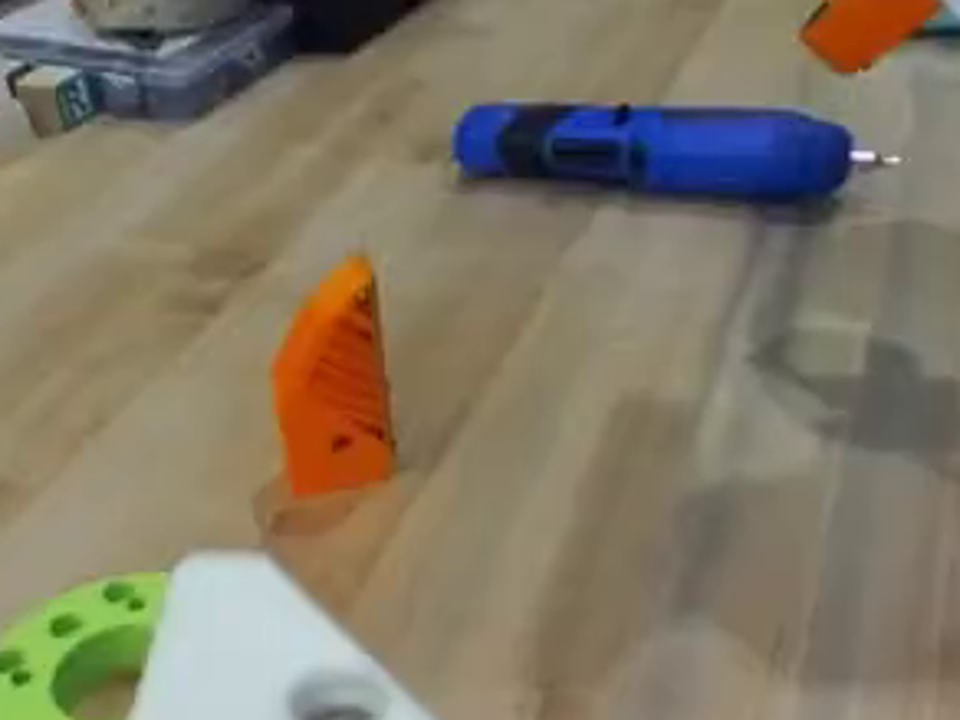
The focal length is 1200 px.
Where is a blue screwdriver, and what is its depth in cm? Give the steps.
Location: (688, 152)
Edges: (455, 147), (892, 157)
Apparent size = √((892 - 455)² + (157 - 147)²) = 437 px
Actual size ≈ 23.8 cm
Depth = focal length × actual size / apparent size = 1200 × 23.8 / 437 = 65.4 cm
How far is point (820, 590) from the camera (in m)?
0.40
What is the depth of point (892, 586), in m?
0.40
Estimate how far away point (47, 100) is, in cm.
70.4
